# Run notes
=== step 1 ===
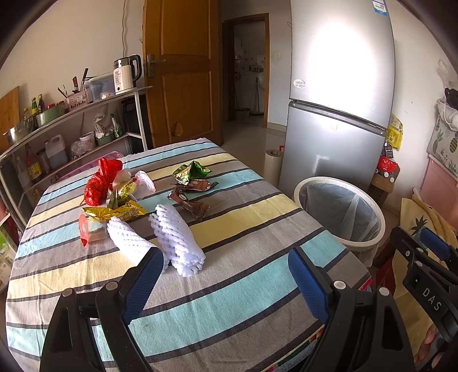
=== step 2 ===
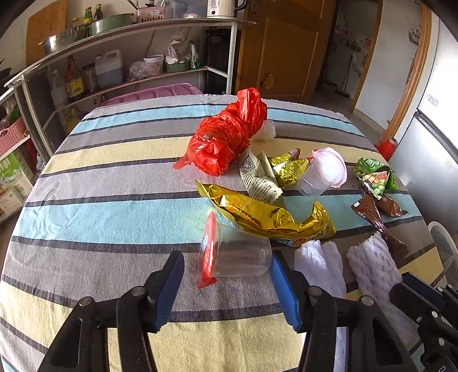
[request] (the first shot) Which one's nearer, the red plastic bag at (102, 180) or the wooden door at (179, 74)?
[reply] the red plastic bag
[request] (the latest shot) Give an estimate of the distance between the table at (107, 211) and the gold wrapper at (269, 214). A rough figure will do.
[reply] 142 millimetres
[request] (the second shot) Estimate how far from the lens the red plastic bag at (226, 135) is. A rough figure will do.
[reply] 171 millimetres
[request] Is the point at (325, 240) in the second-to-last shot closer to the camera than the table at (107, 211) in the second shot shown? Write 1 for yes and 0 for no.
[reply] 0
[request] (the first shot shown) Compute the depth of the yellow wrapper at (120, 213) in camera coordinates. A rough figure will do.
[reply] 229 millimetres
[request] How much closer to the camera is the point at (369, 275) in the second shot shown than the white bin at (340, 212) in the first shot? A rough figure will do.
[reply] 326 millimetres
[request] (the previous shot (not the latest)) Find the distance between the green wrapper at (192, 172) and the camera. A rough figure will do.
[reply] 318 millimetres
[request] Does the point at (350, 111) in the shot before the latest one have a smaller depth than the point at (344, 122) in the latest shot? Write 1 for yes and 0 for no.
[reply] 0
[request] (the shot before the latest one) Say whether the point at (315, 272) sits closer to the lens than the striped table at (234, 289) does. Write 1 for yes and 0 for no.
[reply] 1
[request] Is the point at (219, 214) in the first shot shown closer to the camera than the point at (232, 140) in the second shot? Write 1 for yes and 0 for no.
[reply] 0
